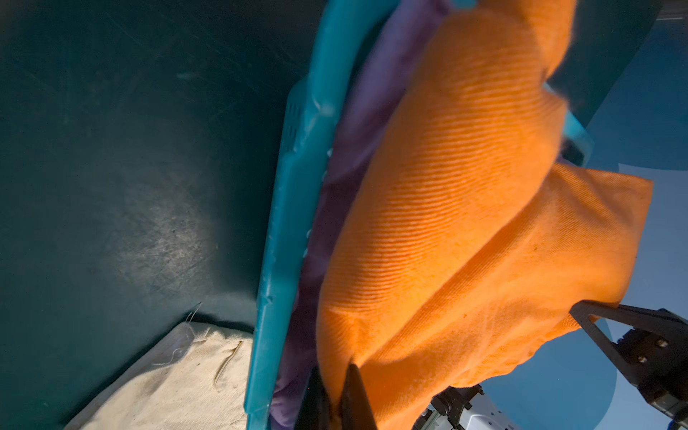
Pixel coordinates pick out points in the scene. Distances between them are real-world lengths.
distance the point at <57, 318> and the point at <144, 167>
No need to be exact.
11cm
Of the two, the point at <144, 167> and the point at <597, 110>, which is closest to the camera?
the point at <144, 167>
The point at <595, 202> — depth? No need to be exact.
16cm
The point at <183, 201> vs the point at <87, 134>, which is nearer the lens?
the point at <87, 134>
In this picture, how far from the camera is the point at <130, 185>? No need to be exact.
14cm
For the log: distance between the point at <130, 185> and the point at <597, 110>? No need to be exact.
76cm
